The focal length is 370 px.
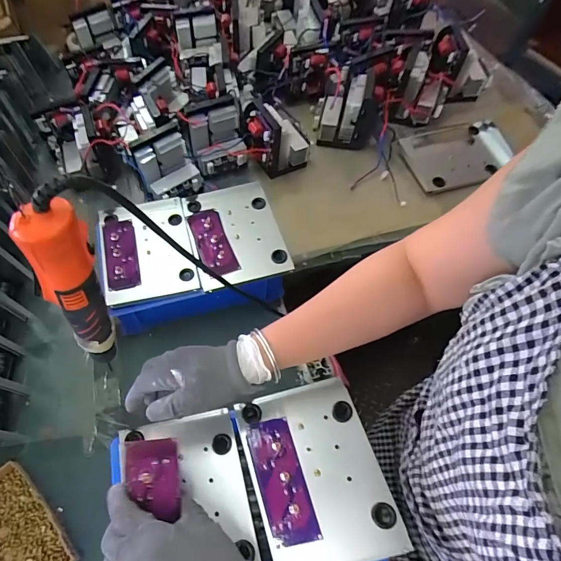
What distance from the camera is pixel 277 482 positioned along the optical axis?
419 millimetres

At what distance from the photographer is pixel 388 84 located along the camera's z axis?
88.4cm

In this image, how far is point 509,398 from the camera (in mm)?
238

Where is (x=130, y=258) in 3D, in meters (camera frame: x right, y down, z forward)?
(-0.249, -0.034, 0.577)

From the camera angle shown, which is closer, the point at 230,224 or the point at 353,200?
the point at 230,224

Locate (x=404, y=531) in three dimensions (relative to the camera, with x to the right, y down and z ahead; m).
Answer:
(0.131, 0.275, 0.404)

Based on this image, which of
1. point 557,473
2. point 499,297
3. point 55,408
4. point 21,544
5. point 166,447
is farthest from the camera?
point 55,408

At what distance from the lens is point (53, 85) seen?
974mm

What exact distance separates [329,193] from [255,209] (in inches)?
11.28

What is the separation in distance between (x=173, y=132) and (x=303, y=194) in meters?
0.314

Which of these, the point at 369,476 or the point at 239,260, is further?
the point at 239,260

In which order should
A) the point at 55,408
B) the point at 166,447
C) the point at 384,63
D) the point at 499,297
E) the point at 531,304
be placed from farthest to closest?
1. the point at 384,63
2. the point at 55,408
3. the point at 166,447
4. the point at 499,297
5. the point at 531,304

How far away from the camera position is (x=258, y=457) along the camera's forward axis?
1.423ft

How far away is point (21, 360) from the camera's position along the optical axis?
1.834ft

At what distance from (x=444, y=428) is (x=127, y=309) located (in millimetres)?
440

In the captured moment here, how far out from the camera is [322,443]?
452 millimetres

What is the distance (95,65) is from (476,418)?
1002 mm

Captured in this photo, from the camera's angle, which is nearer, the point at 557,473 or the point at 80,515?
the point at 557,473

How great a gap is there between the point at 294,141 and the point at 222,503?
66.7 cm

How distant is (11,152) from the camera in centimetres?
68.2

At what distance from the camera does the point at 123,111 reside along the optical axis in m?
0.799

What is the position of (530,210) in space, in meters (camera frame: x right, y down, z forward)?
(0.148, -0.040, 0.263)

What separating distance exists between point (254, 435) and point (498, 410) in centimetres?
28.8
